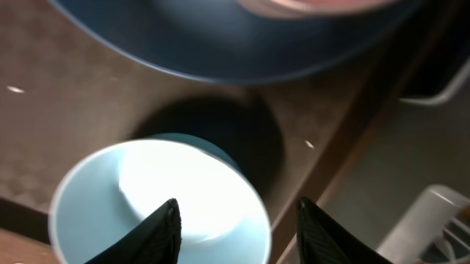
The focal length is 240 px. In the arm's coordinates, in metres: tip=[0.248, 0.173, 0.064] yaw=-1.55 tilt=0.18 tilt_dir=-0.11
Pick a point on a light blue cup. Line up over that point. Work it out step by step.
Light blue cup: at (92, 218)
Going straight down, the gripper lands at: (230, 154)
Gap right in the picture ~ -0.084 m
Gap up in the picture ~ -0.029 m
Picture right, in the arm's axes = (cos(yaw), sin(yaw)) = (cos(-1.55), sin(-1.55)) = (0.021, -1.000)
Picture up, in the arm's axes = (-sin(yaw), cos(yaw)) = (1.000, 0.021)
Move = gap right * picture right + gap up * picture up = -0.084 * (0.021, -1.000) + (-0.029) * (1.000, 0.021) = (-0.031, 0.083) m
Goal = tip + move = (0.248, 0.173) + (-0.031, 0.083) = (0.217, 0.256) m
Length of the move = sqrt((-0.031)**2 + 0.083**2) = 0.089 m
Already lined up (within 0.02 m)? 0.089 >= 0.02, so no
